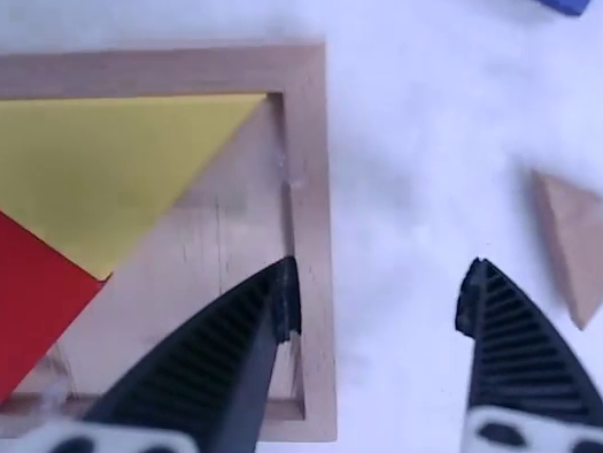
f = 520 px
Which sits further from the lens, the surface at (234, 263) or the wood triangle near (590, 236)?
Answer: the surface at (234, 263)
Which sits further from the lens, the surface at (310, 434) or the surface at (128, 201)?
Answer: the surface at (310, 434)
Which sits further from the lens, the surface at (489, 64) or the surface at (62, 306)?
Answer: the surface at (62, 306)
